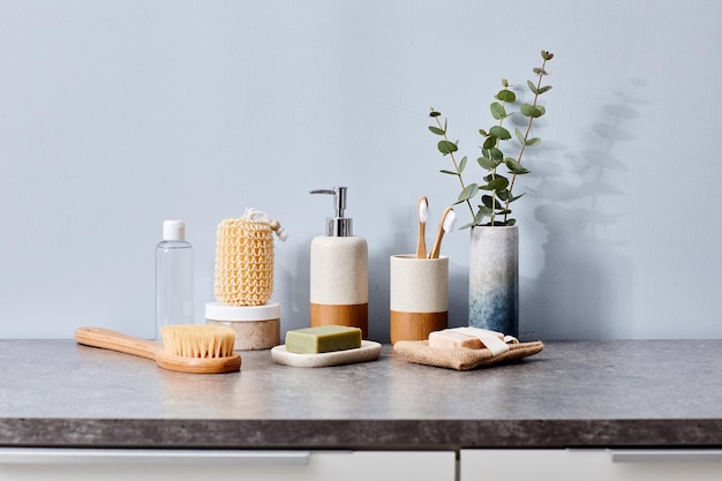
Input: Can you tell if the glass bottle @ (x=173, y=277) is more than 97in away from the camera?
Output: nope
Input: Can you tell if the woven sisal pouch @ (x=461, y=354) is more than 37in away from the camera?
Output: yep
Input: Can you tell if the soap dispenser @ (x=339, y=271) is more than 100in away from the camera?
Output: nope
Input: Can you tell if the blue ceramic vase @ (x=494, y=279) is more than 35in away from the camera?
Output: yep
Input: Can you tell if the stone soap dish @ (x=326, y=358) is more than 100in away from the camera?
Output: nope
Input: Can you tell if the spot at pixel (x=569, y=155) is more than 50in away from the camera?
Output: yep
